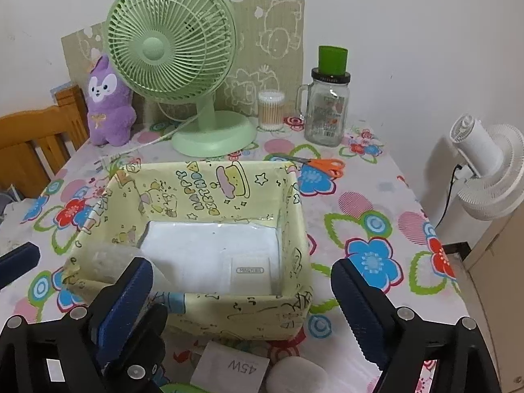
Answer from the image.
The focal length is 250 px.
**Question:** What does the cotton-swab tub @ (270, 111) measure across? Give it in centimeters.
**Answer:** 5.1 cm

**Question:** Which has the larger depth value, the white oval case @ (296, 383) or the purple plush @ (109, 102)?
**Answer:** the purple plush

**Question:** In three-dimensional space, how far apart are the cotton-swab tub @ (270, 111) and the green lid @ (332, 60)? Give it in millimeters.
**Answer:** 171 mm

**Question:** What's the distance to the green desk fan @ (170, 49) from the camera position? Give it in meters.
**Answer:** 0.289 m

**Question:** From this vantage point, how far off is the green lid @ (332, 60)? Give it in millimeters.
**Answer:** 360 mm

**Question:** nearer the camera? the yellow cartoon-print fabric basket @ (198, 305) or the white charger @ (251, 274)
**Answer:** the yellow cartoon-print fabric basket

